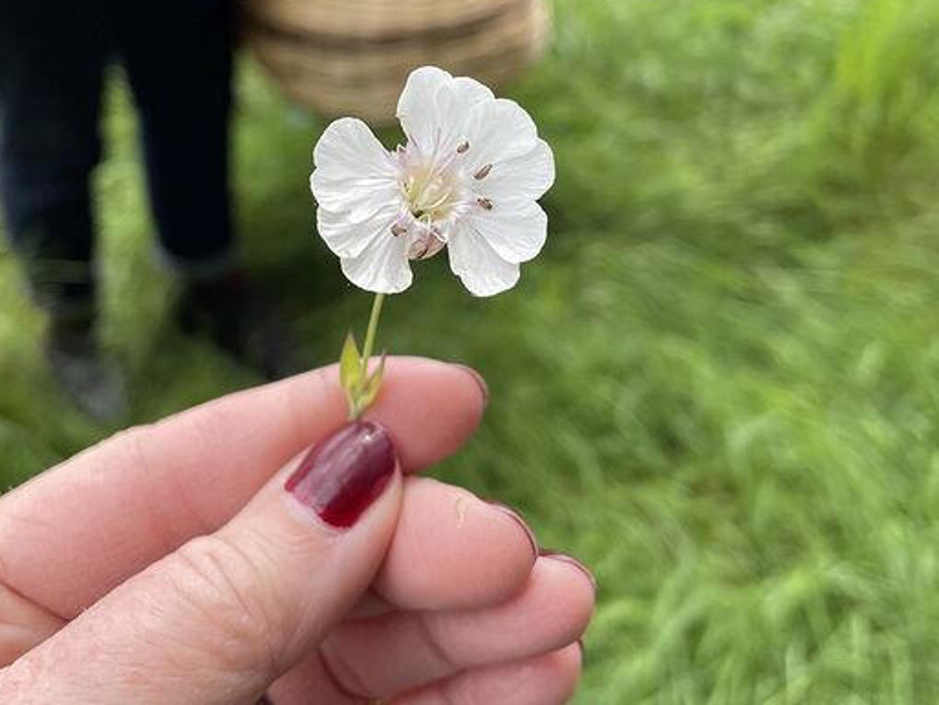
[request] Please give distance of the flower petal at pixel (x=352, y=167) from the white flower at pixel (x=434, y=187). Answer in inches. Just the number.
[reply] 0.4
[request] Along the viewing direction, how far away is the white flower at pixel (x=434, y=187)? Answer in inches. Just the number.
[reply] 9.8
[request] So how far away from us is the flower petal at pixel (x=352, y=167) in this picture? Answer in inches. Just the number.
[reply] 9.7
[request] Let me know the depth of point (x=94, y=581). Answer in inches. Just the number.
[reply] 11.6
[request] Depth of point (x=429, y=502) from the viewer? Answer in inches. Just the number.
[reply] 11.1
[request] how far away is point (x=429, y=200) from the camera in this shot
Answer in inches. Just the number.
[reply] 9.9
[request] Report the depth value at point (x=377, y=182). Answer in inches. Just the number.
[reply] 9.8
